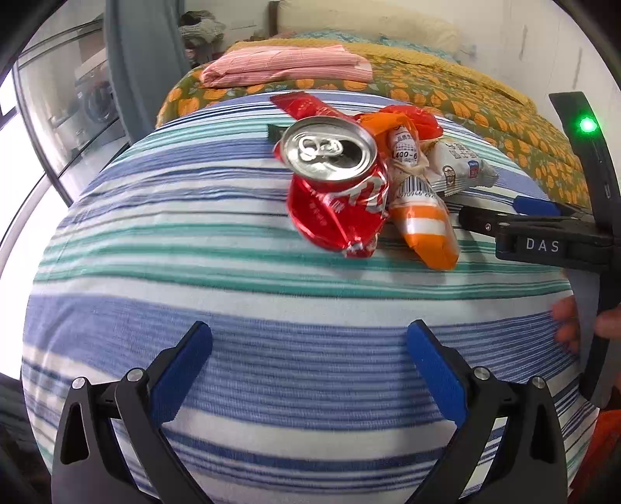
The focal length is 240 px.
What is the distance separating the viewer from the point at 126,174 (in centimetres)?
21.1

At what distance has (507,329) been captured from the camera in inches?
4.29

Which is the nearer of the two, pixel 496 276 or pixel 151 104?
pixel 496 276

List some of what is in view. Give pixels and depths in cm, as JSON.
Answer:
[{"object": "orange-and-white wrapper", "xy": [425, 229], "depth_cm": 11.4}, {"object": "crushed red soda can", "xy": [337, 194], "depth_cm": 11.7}, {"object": "striped table", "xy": [272, 349], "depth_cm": 10.9}]

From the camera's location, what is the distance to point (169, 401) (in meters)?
0.06

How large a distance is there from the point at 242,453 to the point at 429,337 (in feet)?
0.33

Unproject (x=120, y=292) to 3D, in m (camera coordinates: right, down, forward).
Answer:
(-0.130, 0.022, 0.124)

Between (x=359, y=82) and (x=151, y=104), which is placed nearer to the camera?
(x=359, y=82)

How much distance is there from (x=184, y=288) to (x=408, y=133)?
16.7 centimetres

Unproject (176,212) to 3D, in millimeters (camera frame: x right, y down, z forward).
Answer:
(-106, -38, 165)

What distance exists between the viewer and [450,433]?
0.08 m

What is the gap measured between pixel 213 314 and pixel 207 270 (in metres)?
0.03

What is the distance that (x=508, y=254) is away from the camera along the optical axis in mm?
104

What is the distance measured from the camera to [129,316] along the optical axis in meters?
0.12

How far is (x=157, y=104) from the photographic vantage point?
3.513ft

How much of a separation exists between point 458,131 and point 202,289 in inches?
16.02

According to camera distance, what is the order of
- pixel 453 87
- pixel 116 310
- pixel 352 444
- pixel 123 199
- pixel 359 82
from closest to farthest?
pixel 352 444 < pixel 116 310 < pixel 123 199 < pixel 359 82 < pixel 453 87

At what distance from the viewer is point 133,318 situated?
0.11m
